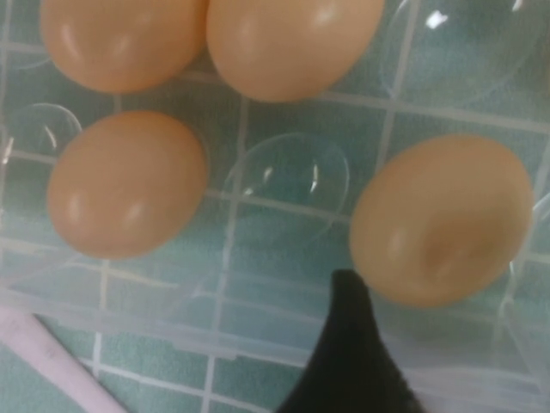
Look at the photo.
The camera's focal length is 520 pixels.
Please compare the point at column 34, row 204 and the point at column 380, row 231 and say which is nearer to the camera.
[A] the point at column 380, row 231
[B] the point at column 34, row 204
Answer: [A]
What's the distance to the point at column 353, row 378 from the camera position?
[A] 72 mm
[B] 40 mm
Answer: [A]
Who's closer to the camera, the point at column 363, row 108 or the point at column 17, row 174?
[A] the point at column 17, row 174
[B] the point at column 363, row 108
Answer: [B]
